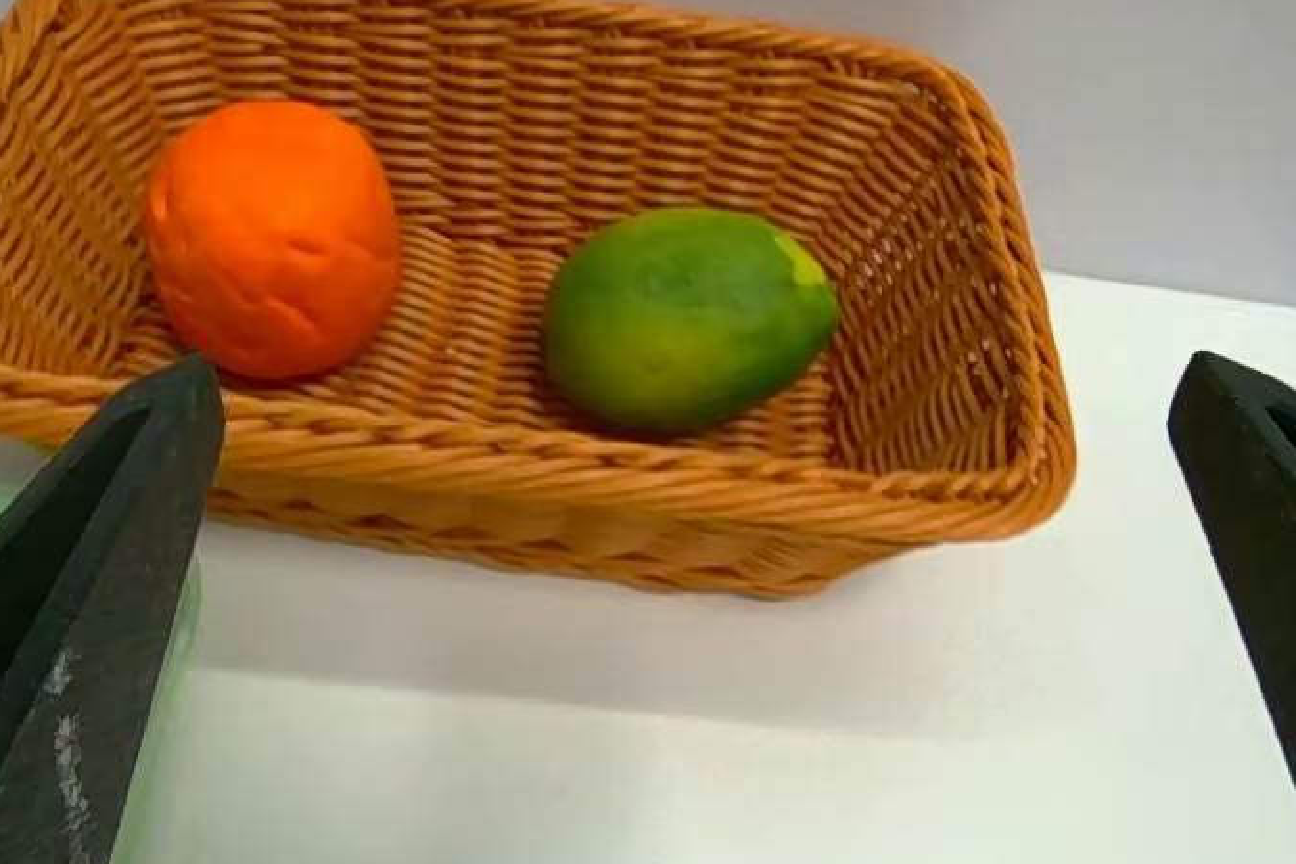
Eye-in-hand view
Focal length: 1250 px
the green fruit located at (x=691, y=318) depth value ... 0.35 m.
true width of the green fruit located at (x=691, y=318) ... 0.08 m.
